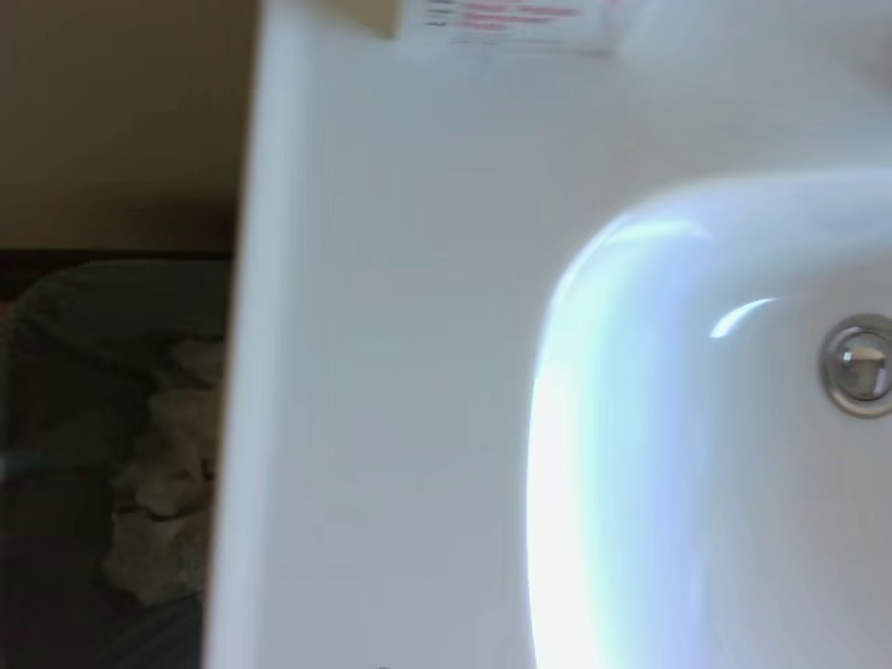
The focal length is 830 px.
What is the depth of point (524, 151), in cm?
29.9
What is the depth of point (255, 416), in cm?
27.7
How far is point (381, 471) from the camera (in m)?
0.281
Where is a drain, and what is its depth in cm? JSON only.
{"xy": [856, 358], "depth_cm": 45.1}
